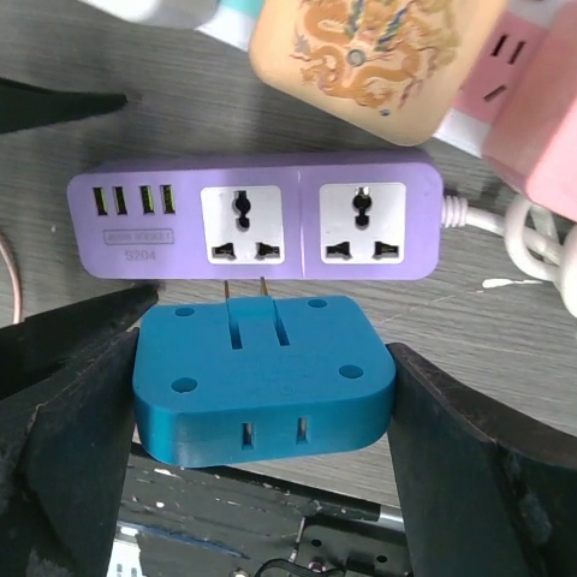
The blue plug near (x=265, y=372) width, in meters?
around 0.062 meters
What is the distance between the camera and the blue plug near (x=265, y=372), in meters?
around 0.125 meters
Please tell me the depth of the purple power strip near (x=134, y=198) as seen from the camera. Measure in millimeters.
around 223 millimeters
